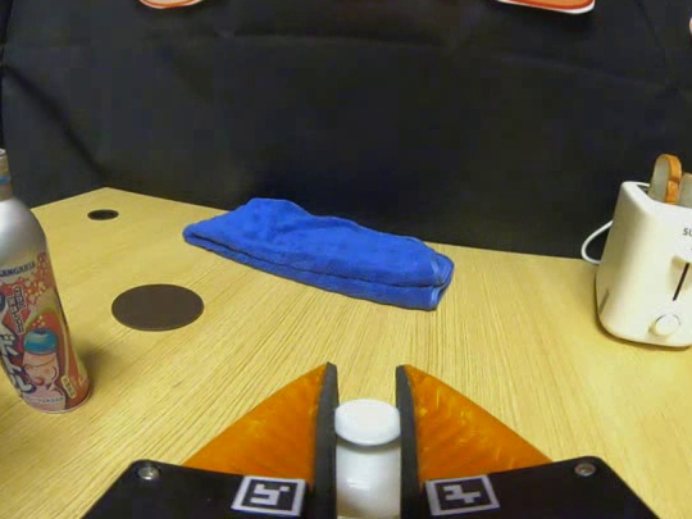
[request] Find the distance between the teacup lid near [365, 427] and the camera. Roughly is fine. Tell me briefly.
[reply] The range from the camera to the teacup lid near [365, 427] is 12 cm.
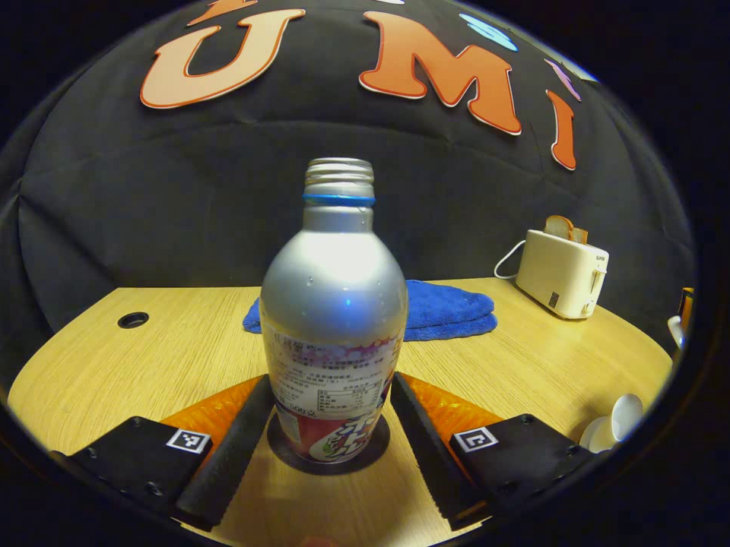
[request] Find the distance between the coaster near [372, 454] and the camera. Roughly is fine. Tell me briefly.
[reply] The range from the camera to the coaster near [372, 454] is 12 cm.
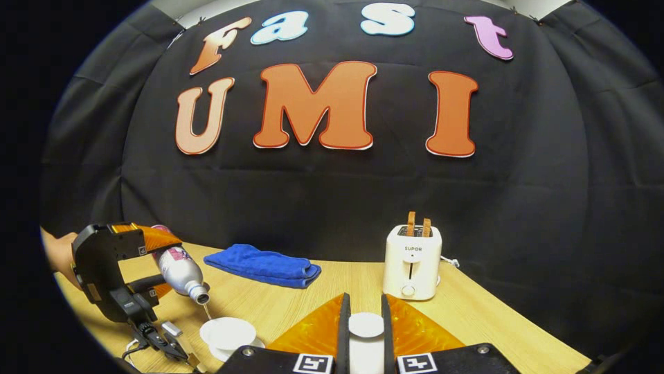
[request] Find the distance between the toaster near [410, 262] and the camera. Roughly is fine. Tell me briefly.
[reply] The range from the camera to the toaster near [410, 262] is 42 cm.
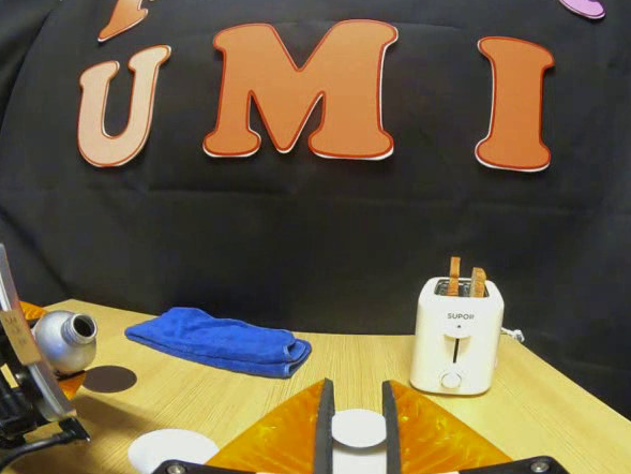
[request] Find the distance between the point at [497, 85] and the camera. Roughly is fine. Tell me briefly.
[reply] The range from the camera to the point at [497, 85] is 51 cm.
